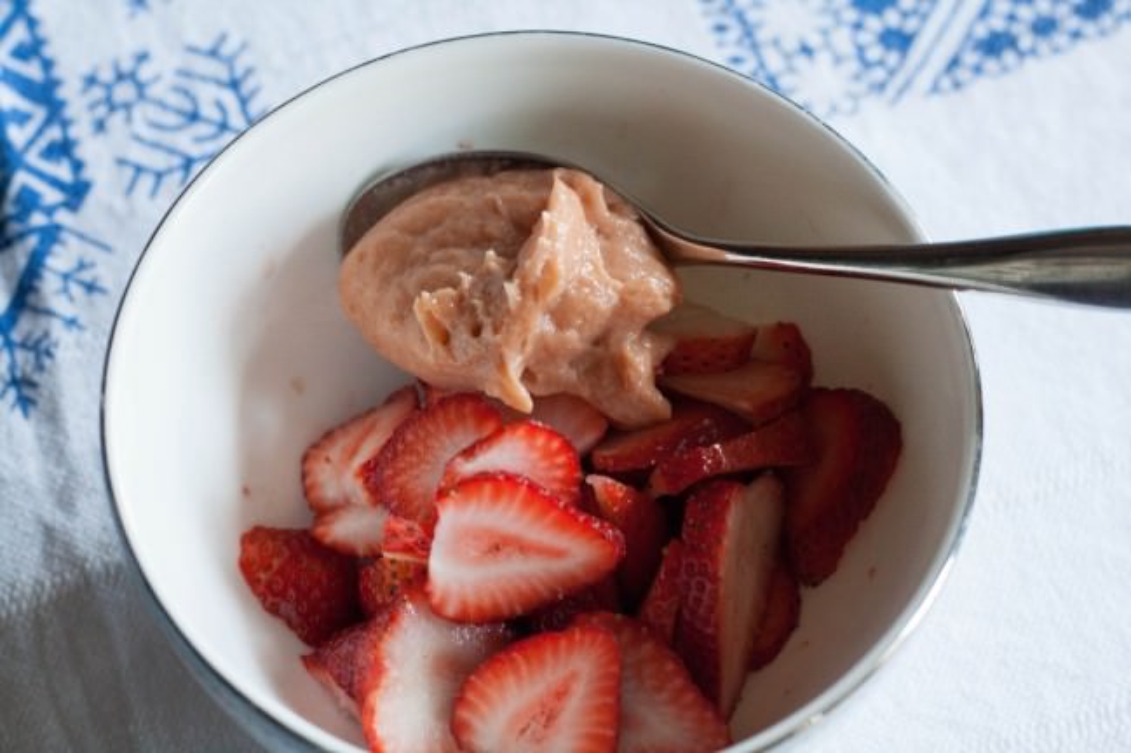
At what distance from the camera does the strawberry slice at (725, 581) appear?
30.1 cm
